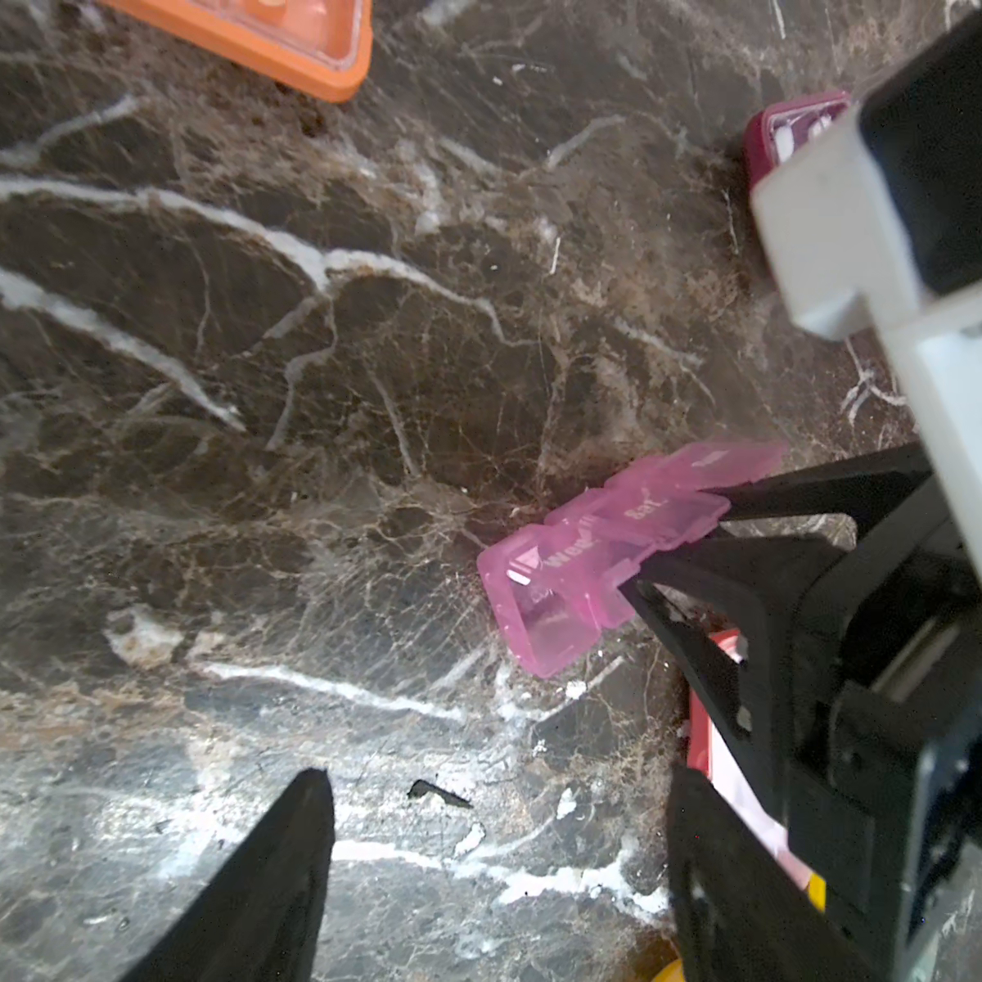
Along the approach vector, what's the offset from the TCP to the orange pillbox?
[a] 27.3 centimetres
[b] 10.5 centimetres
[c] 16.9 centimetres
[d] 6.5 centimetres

[b]

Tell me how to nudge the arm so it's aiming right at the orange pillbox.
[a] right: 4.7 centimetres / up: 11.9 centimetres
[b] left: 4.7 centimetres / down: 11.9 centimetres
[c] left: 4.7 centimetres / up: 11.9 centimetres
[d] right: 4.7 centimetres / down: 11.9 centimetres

[c]

